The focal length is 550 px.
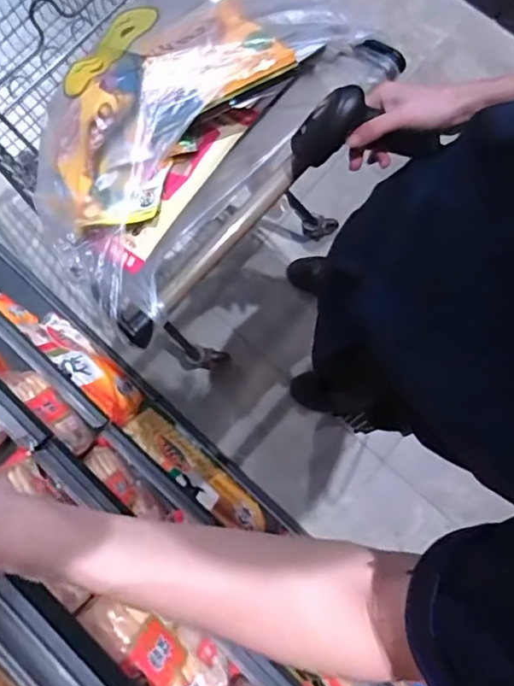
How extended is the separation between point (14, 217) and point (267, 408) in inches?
35.28

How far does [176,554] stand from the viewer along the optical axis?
12.97 inches

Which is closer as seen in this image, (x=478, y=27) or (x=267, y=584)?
(x=267, y=584)

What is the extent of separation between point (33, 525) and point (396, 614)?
0.20 metres

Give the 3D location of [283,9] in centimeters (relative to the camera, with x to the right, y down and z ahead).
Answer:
(3.3, -40.8, 63.0)

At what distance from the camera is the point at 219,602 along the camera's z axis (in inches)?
13.02

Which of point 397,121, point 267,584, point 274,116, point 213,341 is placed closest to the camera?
point 267,584

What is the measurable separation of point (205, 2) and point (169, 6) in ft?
0.17

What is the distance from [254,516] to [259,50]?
101.3cm

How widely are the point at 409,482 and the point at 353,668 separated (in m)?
1.21

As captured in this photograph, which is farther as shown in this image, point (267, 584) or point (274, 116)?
point (274, 116)

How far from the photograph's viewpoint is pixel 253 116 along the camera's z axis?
66.9cm

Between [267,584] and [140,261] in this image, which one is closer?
[267,584]

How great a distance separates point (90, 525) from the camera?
321 millimetres

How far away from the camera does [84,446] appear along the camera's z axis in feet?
3.04

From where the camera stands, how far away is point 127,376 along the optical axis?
1346mm

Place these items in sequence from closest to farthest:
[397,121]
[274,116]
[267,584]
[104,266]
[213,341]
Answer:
[267,584] < [397,121] < [104,266] < [274,116] < [213,341]

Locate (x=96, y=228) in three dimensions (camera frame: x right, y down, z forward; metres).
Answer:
(-0.185, -0.133, 0.616)

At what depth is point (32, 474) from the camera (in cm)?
62.9

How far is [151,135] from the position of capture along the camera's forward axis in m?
0.61

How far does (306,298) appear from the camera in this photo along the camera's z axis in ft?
5.22

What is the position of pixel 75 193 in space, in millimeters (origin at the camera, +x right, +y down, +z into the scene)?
(-224, -185, 654)

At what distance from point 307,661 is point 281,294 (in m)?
1.28
